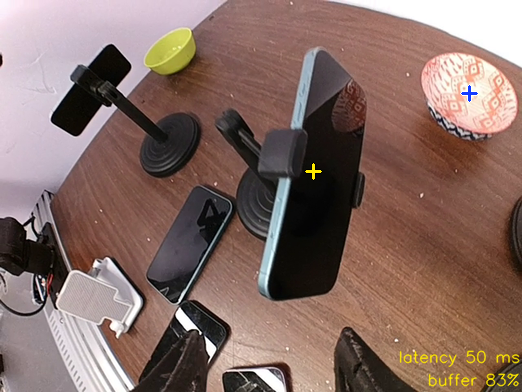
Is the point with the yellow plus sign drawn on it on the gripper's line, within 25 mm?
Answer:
no
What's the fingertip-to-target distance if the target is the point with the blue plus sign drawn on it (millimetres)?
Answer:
357
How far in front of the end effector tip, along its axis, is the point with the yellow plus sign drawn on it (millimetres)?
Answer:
77
